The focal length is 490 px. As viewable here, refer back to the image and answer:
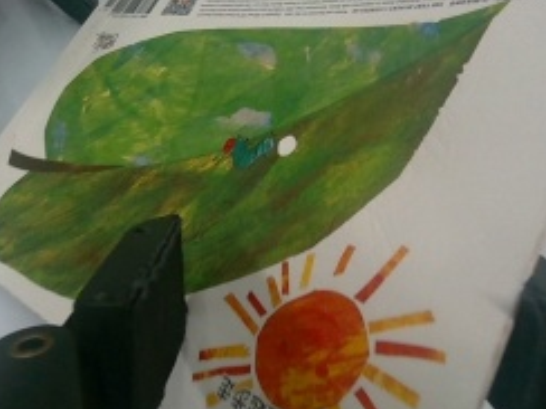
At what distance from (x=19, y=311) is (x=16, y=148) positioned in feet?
0.195

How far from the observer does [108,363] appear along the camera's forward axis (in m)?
0.068

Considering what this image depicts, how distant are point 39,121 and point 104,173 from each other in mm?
45

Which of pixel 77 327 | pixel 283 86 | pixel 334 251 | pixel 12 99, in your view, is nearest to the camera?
pixel 77 327

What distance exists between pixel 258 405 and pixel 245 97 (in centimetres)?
8.2

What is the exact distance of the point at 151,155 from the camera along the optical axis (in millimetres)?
151

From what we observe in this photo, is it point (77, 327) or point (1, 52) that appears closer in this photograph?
point (77, 327)

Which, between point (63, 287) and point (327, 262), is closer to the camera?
point (327, 262)

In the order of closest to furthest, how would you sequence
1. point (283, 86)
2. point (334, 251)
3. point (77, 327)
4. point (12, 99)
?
1. point (77, 327)
2. point (334, 251)
3. point (283, 86)
4. point (12, 99)

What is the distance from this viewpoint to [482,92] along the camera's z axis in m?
0.089

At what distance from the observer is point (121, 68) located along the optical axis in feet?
0.567

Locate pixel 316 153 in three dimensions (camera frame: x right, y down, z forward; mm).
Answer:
(9, -11, 102)

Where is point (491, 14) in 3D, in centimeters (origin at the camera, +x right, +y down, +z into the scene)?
(4.2, -3.7, 9.6)

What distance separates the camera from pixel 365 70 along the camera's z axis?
0.108 metres

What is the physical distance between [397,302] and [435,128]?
0.033 meters

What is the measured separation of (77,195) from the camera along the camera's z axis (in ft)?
0.510

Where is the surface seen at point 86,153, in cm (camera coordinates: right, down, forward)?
(-6.2, -1.7, 16.2)

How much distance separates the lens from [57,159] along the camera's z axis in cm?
16.6

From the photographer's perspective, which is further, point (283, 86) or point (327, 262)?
point (283, 86)

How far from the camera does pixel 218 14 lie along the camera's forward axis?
163 mm

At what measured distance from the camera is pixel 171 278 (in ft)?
0.281

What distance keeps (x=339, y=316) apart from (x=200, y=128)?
0.275ft

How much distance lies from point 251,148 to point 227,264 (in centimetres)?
3.3
